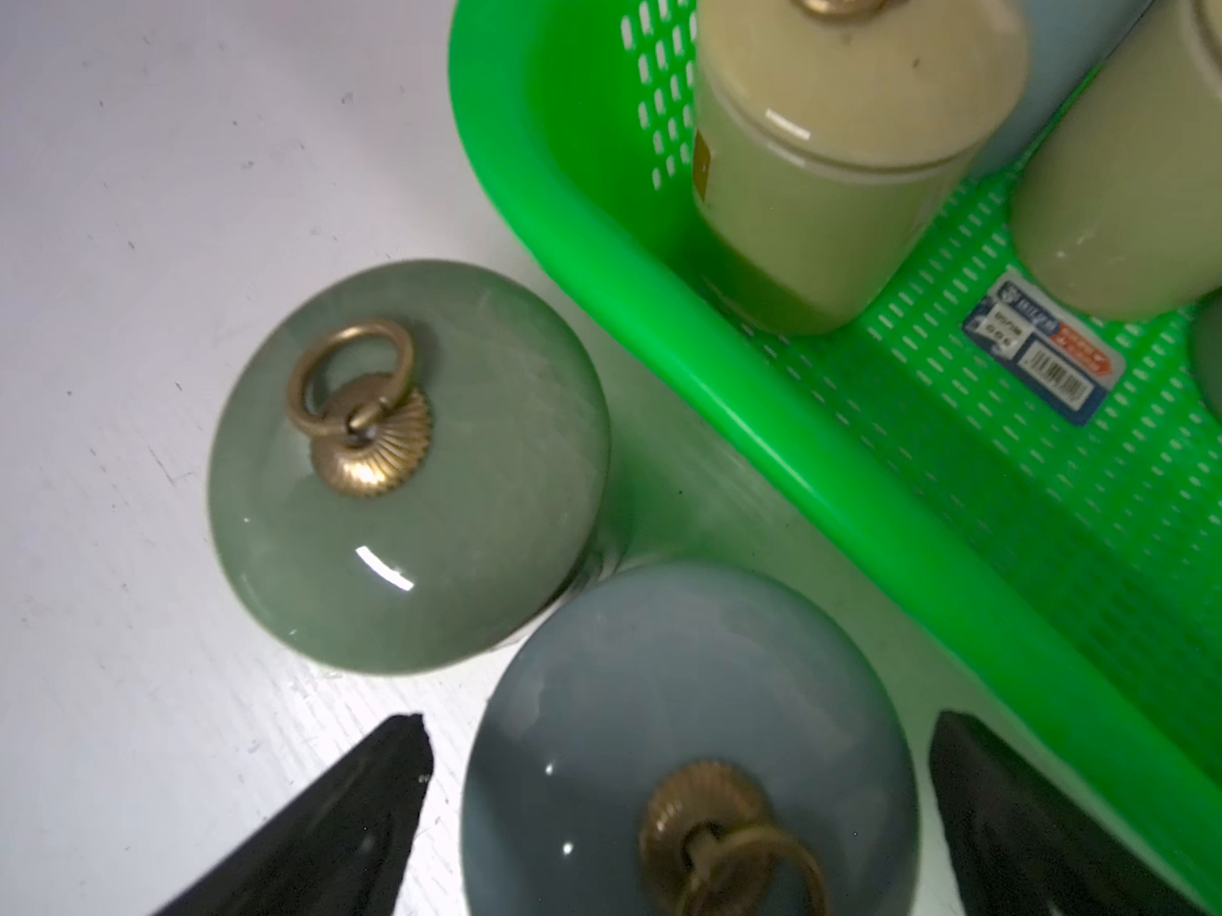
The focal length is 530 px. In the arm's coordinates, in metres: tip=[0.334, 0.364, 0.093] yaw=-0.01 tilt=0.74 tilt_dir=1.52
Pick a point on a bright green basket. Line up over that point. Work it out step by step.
Bright green basket: pixel (1179, 598)
Where the gripper would land: (677, 741)
Offset right in the picture ~ 0.175 m
Offset up in the picture ~ 0.024 m
Picture right, in the arm's axes = (cos(yaw), sin(yaw)) = (cos(-0.01), sin(-0.01)) = (1.000, -0.010)
Picture up, in the arm's axes = (-sin(yaw), cos(yaw)) = (0.010, 1.000)
Move = offset right * picture right + offset up * picture up = 0.175 * (1.000, -0.010) + 0.024 * (0.010, 1.000) = (0.175, 0.022) m
New position = tip + move = (0.334, 0.364) + (0.175, 0.022) = (0.509, 0.386) m
Length of the move = sqrt(0.175**2 + 0.022**2) = 0.176 m
Lined up before the move (within 0.02 m)? 0.176 >= 0.02, so no
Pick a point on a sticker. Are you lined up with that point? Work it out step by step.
Sticker: pixel (1038, 339)
Where the gripper would land: (677, 741)
Offset right in the picture ~ 0.140 m
Offset up in the picture ~ 0.112 m
Picture right, in the arm's axes = (cos(yaw), sin(yaw)) = (cos(-0.01), sin(-0.01)) = (1.000, -0.010)
Picture up, in the arm's axes = (-sin(yaw), cos(yaw)) = (0.010, 1.000)
Move = offset right * picture right + offset up * picture up = 0.140 * (1.000, -0.010) + 0.112 * (0.010, 1.000) = (0.141, 0.111) m
New position = tip + move = (0.334, 0.364) + (0.141, 0.111) = (0.475, 0.475) m
Length of the move = sqrt(0.141**2 + 0.111**2) = 0.179 m
Lined up (within 0.02 m)? 0.179 >= 0.02, so no
